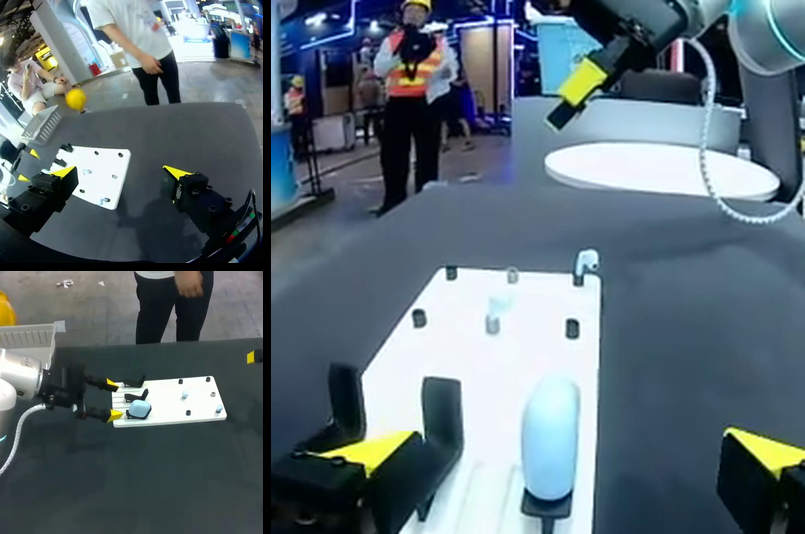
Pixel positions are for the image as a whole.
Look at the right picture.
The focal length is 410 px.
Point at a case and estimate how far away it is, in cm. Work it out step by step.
Position in the image: (549, 435)
Edges: (519, 442), (578, 445)
Size in pixels = √((578 − 519)² + (445 − 442)²) = 59 px
Actual size ≈ 2.3 cm
Distance = focal length × actual size / size in pixels = 410 × 2.3 / 59 = 16.0 cm
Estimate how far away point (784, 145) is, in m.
0.94
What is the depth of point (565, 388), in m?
0.16
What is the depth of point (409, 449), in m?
0.10
